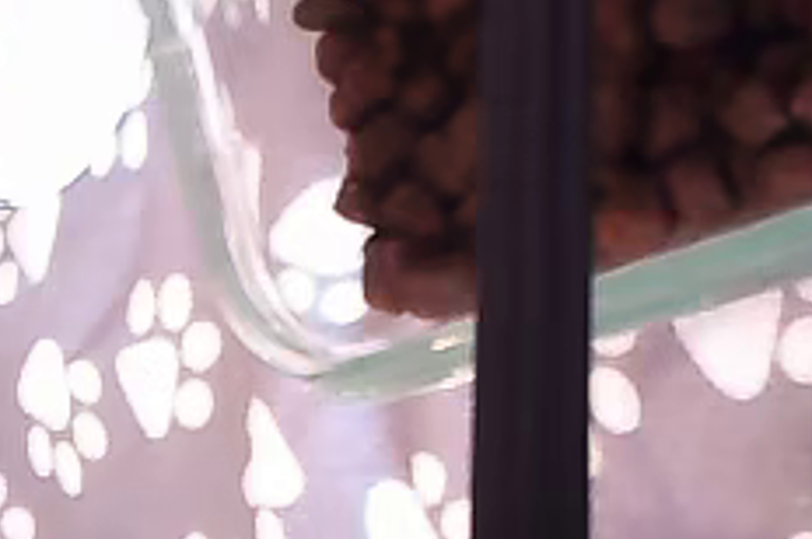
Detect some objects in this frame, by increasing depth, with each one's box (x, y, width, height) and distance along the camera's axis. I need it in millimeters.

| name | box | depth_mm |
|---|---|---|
| brown kibble | [721, 80, 67, 67] | 164 |
| brown kibble | [665, 154, 70, 77] | 169 |

